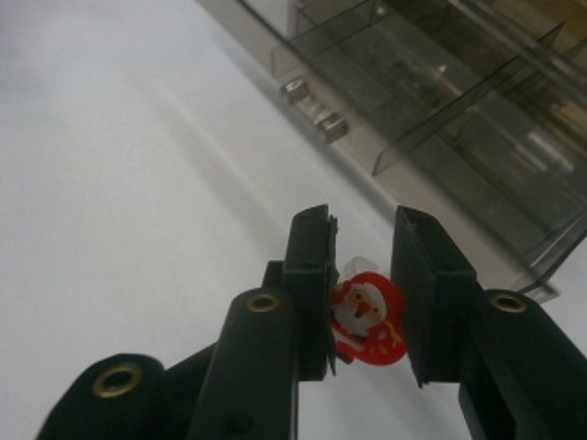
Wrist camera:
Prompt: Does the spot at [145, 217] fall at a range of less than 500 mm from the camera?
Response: yes

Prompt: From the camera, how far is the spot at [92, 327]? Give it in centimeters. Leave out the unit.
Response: 20.7

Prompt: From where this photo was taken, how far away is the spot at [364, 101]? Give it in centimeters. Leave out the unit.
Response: 26.6

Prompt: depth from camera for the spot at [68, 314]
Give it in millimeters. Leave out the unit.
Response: 209

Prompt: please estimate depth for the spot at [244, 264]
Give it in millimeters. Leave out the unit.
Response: 224

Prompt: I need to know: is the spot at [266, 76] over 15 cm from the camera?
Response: yes

